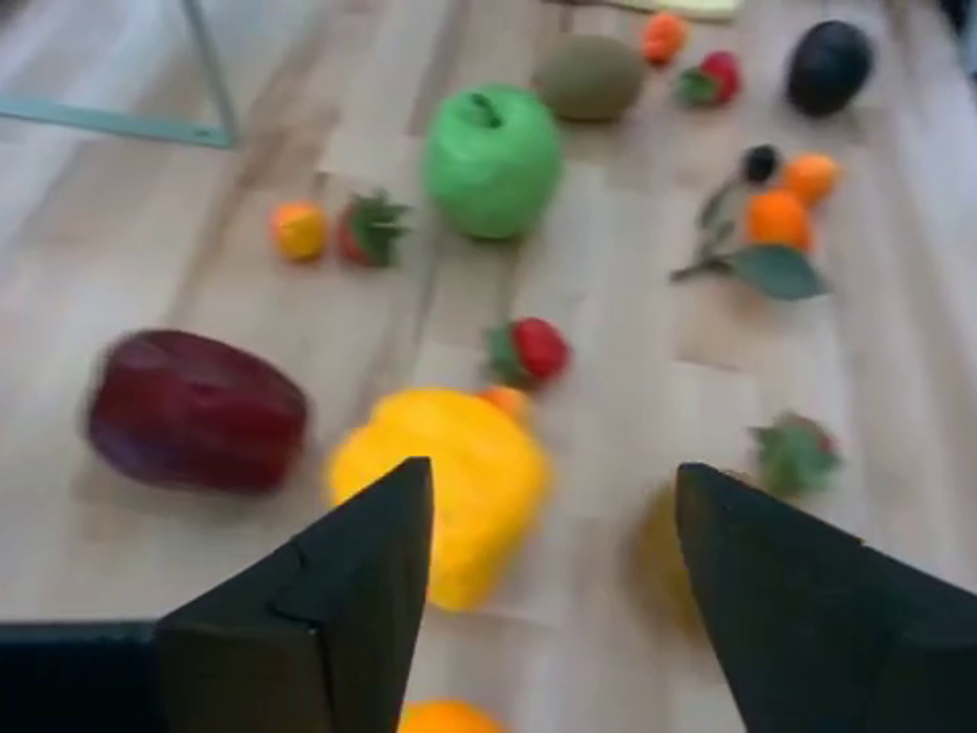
Question: For the quickest grab of the maroon fruit at column 198, row 414, should the gripper parked at the right or left edge of the picture be used?
Answer: Left

Question: If this photo were turned upside down, which would then appear higher in it: the maroon fruit at column 198, row 414 or the green apple?
Answer: The maroon fruit

Question: Reading the image from its left edge, does the green apple come later than the maroon fruit at column 198, row 414?
Answer: Yes

Question: If someone viewed this photo upside down, would the green apple look lower than the yellow pepper at column 446, row 426 to them?
Answer: Yes

